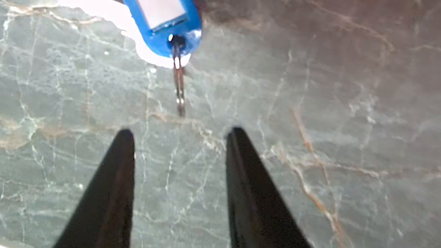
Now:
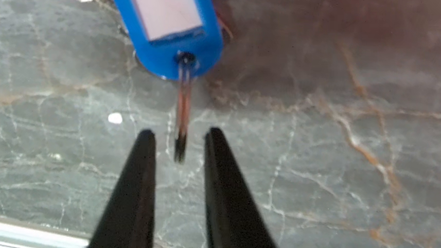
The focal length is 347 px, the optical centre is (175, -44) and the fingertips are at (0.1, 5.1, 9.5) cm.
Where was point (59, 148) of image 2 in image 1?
[83, 179]
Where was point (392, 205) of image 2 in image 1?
out of view
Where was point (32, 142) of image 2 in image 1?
[63, 171]
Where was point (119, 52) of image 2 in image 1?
[142, 102]
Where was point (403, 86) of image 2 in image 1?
[338, 144]
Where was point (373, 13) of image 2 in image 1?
[313, 89]
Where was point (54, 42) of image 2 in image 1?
[98, 91]
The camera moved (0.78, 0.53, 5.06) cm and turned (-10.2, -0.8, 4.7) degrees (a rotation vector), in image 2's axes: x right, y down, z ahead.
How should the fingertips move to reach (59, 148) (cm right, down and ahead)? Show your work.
In image 1: (83, 179)
Lens distortion: small
With the camera's turn undone = (83, 179) rotated by (10.2, 0.8, -4.7) degrees = (111, 105)
Shift in x = 111 − 59 = 52 px
Pixels from centre = 111 − 175 = -64 px
Depth = (focal length × move right − pixels from centre × move ahead) / shift = (347 × 0.78 − (-64) × 5.06) / 52 = (270.66 − (-323.84)) / 52 = 594.5 / 52 = 11.4 cm
Right of the camera ≈ -3.8 cm
Down from the camera ≈ 5.9 cm
From the fingertips = (right, down, depth) − fingertips = (-3.8, 5.9, 11.4) − (0.1, 5.1, 9.5) = (-3.9, 0.8, 1.9) cm
Between the fingers? maybe
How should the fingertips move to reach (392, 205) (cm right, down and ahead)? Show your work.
In image 1: out of view, so can't triangulate
Estimated depth ≈ 12.6 cm
Right of the camera ≈ 7.9 cm
Down from the camera ≈ 8.5 cm
From the fingertips = (right, down, depth) − fingertips = (7.9, 8.5, 12.6) − (0.1, 5.1, 9.5) = (7.8, 3.4, 3.1) cm
Between the fingers? no
